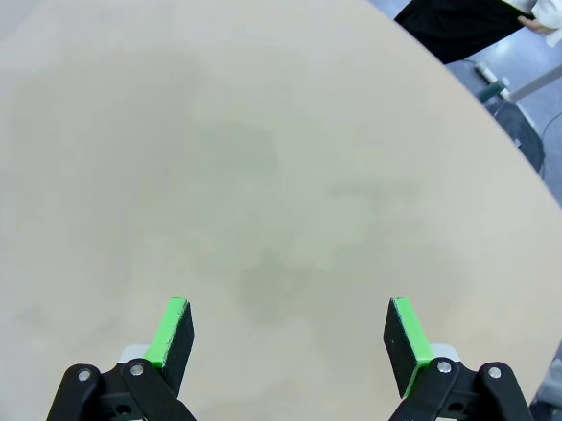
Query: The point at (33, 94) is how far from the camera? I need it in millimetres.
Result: 255 millimeters
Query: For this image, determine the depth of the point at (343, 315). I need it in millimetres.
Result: 283 millimeters
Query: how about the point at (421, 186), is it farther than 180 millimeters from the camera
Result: yes
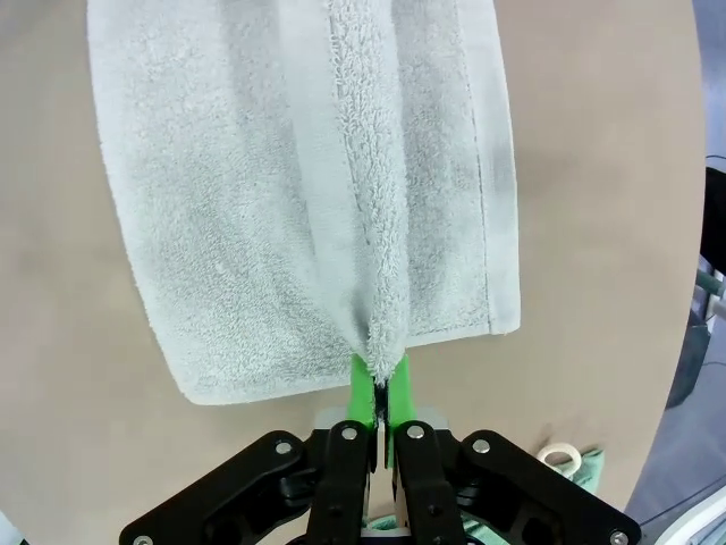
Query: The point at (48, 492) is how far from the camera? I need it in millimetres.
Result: 223 millimeters
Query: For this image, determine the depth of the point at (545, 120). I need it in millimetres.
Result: 164 millimeters
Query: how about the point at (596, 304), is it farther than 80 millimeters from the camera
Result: yes
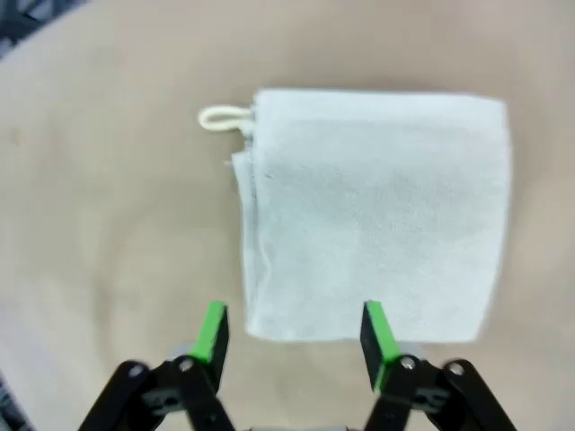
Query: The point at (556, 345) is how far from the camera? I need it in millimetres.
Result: 232 millimeters
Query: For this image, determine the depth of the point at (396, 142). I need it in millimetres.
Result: 187 millimeters
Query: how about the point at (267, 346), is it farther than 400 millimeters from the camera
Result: no
